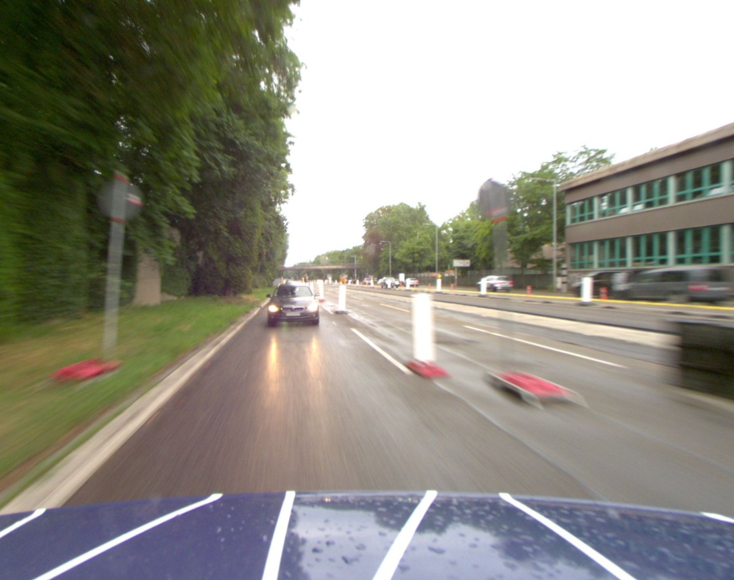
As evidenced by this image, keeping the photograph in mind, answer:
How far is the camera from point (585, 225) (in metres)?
42.3

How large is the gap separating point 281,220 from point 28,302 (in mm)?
53679

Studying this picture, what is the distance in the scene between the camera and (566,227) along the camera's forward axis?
46251 millimetres

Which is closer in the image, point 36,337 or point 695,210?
point 36,337

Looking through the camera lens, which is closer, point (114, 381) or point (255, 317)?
point (114, 381)

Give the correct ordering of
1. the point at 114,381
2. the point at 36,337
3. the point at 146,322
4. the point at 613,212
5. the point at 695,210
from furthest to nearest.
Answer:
the point at 613,212 > the point at 695,210 > the point at 146,322 > the point at 36,337 > the point at 114,381

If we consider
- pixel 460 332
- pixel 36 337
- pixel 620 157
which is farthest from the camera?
pixel 620 157

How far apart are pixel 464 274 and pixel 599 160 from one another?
27549 mm

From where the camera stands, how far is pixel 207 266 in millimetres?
27496

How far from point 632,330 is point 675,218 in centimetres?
2510

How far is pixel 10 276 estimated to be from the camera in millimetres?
6269

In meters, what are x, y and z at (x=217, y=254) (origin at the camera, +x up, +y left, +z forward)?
(2.46, 10.53, 27.36)

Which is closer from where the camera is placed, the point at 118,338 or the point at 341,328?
the point at 118,338

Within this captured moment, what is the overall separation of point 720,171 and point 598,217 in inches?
322

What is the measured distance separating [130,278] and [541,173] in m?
42.6

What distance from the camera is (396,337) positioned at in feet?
41.5

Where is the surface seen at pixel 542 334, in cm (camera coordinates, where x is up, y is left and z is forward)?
(-128, -482, 1323)

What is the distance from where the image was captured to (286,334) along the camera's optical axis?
501 inches

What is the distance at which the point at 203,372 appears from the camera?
24.1 ft

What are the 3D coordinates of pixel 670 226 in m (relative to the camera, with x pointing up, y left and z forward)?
(4.50, -20.65, 33.91)

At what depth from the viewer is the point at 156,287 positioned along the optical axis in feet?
61.1

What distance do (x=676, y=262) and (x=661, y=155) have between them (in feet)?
25.1

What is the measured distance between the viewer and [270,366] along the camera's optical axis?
26.1 feet
